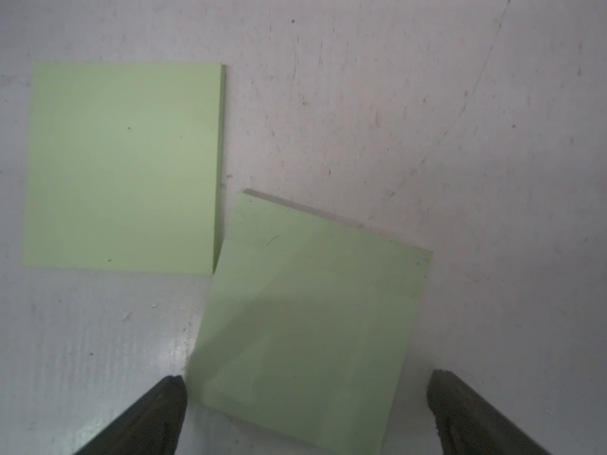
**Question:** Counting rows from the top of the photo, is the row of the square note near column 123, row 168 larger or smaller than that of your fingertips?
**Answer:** smaller

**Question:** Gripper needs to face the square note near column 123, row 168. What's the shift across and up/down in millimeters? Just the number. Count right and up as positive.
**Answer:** [-69, 65]

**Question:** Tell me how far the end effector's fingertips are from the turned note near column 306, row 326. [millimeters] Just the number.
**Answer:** 19

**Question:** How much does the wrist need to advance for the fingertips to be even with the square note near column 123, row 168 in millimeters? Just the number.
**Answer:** 39

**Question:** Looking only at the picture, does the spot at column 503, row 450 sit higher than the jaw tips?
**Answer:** no

